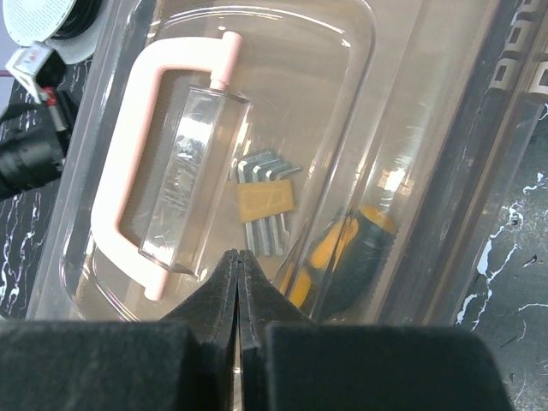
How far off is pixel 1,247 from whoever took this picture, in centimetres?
Maybe 61 cm.
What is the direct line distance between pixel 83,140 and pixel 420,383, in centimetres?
approx 22 cm
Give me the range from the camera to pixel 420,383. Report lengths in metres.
I'd say 0.03 m.
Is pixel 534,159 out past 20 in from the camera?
No.
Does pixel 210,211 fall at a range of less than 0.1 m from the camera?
No.
